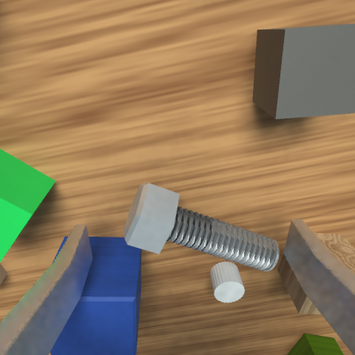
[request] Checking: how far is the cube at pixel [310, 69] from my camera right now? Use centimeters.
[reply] Looks like 10.0 cm.
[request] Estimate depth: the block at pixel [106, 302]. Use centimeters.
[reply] The camera is 13.0 cm from the block at pixel [106, 302].
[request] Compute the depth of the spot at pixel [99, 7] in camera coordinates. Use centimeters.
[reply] Approximately 11.4 cm.
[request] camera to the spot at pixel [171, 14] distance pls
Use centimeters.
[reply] The spot at pixel [171, 14] sits about 11.7 cm away.
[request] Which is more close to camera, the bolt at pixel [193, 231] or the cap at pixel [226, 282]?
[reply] Closer: the bolt
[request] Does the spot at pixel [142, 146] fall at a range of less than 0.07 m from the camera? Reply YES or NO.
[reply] NO
